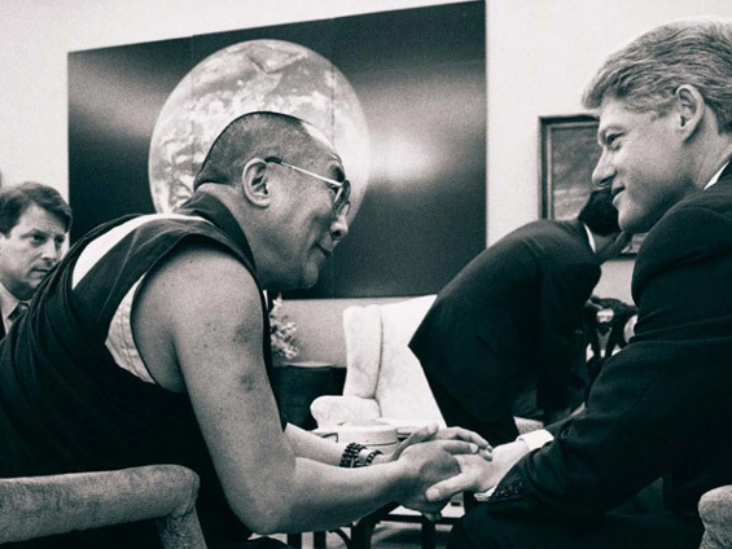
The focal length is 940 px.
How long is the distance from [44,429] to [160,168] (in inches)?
189

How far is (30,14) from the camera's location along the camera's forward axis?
21.4 ft

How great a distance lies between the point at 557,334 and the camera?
325 centimetres

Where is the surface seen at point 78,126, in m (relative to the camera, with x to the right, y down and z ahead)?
(-1.93, -0.99, 6.32)

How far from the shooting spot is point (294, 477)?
143cm

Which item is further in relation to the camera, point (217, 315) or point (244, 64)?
point (244, 64)

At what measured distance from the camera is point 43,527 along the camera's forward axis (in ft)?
4.06

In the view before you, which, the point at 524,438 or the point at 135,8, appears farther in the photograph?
the point at 135,8

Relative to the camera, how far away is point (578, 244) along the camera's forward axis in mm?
3354

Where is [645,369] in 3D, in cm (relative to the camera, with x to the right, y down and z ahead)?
(40, 14, 133)

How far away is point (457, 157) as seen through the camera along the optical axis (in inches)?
214

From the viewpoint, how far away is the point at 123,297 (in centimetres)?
136

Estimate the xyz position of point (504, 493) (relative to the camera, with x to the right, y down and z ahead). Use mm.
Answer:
(227, 359, 1528)

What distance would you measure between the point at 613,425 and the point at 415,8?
458 centimetres

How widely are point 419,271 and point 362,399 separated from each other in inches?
38.7

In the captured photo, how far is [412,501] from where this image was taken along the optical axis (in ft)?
6.11

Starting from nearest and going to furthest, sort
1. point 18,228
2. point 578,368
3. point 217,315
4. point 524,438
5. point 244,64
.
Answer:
1. point 217,315
2. point 524,438
3. point 18,228
4. point 578,368
5. point 244,64

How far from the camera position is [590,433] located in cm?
138

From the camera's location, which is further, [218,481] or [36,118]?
[36,118]

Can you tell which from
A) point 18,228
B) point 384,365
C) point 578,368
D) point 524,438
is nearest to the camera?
point 524,438

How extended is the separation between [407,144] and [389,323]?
46.4 inches

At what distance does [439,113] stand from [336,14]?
0.94m

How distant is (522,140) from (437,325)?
232cm
